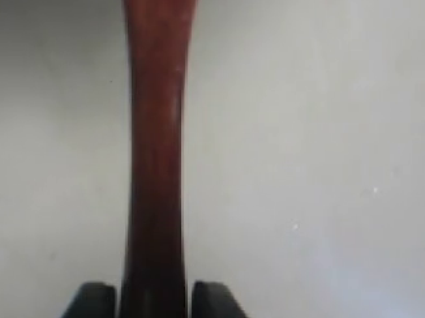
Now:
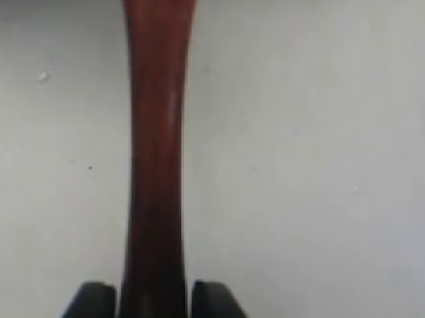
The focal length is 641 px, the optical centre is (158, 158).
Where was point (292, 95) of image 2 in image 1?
[108, 213]
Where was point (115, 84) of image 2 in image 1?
out of view
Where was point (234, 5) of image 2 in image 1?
[16, 122]
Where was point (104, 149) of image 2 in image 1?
out of view
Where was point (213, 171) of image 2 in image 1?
[14, 311]
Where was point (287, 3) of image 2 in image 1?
[88, 113]
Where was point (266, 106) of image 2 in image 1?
[76, 229]
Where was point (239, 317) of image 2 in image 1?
on the gripper
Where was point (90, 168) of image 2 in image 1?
out of view
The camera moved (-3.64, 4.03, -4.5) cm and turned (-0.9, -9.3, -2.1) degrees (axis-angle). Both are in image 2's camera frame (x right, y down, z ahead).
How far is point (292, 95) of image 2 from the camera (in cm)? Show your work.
In image 1: (108, 213)
Lens distortion: small
With the camera's turn undone = (108, 213) rotated by (0.9, 9.3, 2.1) degrees = (210, 203)
Parallax in y = 203 − 95 = 108 px
Pixels from centre = 203 − 158 = 45 px
Depth = (focal length × move down − pixels from centre × move ahead) ÷ parallax = (641 × 4.03 − 45 × (-4.5)) ÷ 108 = (2583.23 − (-202.5)) ÷ 108 = 2785.73 ÷ 108 = 25.8 cm
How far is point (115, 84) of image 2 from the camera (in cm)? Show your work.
In image 1: out of view, so can't triangulate
Depth ≈ 22.4 cm
